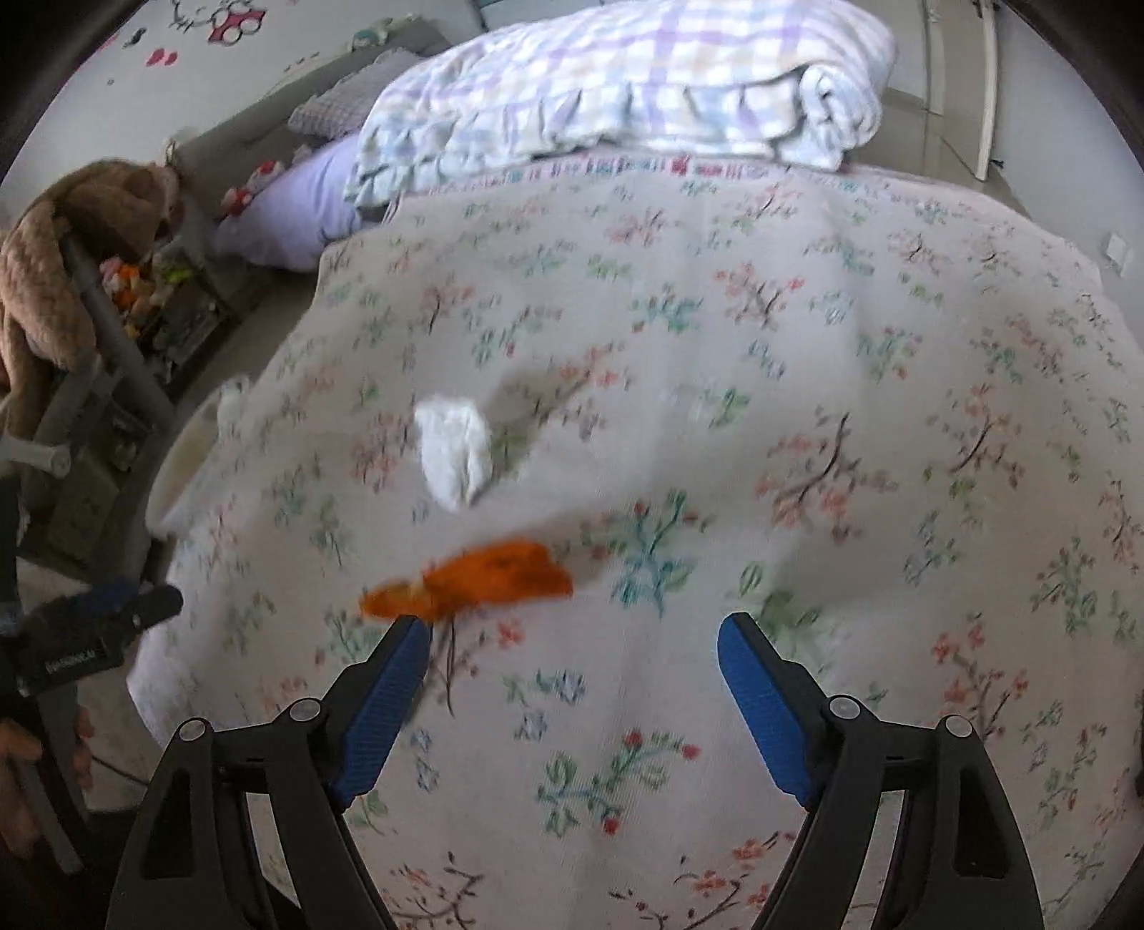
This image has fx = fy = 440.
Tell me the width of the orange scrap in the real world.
~20 mm

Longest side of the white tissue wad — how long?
~48 mm

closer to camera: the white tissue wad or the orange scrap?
the orange scrap

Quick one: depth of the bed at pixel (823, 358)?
~170 mm

